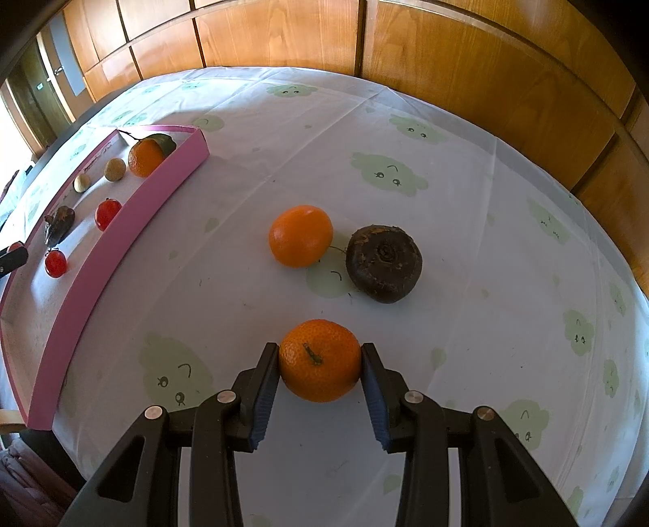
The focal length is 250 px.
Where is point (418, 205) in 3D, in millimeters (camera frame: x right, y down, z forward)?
(77, -60, 177)

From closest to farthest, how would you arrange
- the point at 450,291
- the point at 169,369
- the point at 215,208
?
the point at 169,369 → the point at 450,291 → the point at 215,208

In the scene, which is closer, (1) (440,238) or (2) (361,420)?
(2) (361,420)

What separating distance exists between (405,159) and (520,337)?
179 millimetres

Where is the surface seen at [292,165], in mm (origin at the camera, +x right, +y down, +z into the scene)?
(-22, -97, 189)

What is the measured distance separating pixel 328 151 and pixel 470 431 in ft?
0.72

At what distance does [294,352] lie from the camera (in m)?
0.10

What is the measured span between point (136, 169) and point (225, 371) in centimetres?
19.5

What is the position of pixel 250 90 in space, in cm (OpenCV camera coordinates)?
(-9.5, -26.4, 25.6)

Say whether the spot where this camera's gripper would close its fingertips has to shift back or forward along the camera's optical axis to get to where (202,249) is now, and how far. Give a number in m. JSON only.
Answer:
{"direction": "forward", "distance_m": 0.027}

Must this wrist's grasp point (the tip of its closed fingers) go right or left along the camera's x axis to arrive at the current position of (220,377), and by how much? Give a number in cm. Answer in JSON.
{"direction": "left", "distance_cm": 5.7}

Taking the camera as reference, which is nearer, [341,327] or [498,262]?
[341,327]

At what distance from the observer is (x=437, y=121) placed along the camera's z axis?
232 millimetres

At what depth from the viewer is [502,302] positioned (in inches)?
5.77

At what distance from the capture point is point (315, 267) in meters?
0.15

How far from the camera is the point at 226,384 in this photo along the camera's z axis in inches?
4.88

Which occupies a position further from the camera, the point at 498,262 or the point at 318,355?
the point at 498,262

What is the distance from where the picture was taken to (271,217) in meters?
0.17

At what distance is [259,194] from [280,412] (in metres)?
0.15

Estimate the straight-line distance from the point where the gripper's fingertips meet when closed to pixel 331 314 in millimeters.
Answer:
24

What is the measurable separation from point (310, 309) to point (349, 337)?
40 mm

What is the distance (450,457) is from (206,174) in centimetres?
27.7

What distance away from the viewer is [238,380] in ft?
0.29

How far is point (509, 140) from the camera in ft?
0.76

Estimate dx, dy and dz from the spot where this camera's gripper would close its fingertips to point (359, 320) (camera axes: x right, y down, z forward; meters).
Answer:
(0.022, -0.015, 0.012)

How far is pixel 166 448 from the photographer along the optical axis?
0.05 meters

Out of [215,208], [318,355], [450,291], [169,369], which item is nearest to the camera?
[318,355]
